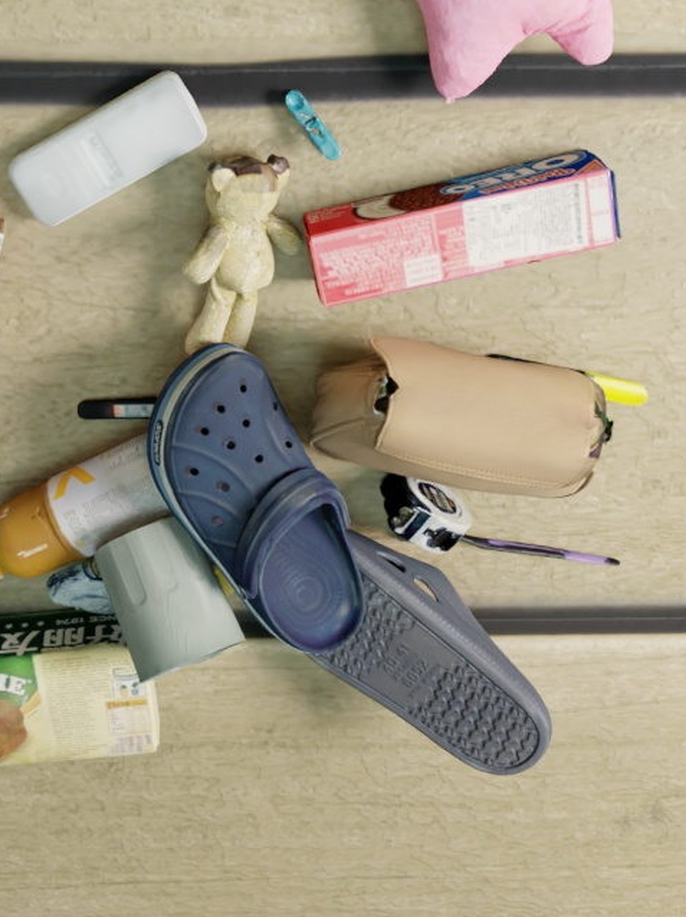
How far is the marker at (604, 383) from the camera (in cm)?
99.1
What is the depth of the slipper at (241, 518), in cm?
93.8
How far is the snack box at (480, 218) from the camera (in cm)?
91.3
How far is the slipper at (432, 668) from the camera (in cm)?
105.3
